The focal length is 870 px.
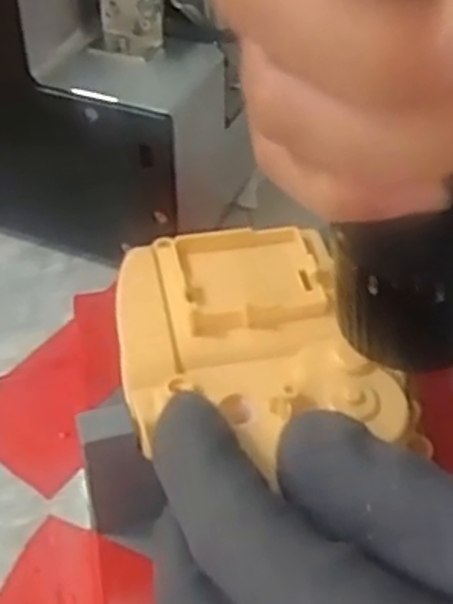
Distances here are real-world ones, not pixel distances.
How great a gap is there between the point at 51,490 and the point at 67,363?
4.8 centimetres

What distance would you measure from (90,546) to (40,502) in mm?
23

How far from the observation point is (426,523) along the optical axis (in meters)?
0.18

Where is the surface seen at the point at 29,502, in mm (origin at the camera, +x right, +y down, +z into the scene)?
(-61, 61, 279)

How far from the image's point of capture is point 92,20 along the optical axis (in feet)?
1.06

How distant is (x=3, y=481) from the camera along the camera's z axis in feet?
0.93

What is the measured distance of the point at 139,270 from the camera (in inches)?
10.36

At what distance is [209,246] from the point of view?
0.27 m

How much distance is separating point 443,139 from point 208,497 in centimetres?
9.1

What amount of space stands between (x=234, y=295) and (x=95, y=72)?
0.10 m

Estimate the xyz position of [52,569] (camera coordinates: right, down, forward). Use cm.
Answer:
(-5.1, 7.6, 26.4)

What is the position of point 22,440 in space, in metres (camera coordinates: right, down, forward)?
(-0.068, 0.045, 0.296)

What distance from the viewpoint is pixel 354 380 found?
8.90 inches

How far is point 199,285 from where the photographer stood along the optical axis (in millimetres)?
261

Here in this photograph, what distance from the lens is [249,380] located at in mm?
240

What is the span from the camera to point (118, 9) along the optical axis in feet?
1.03
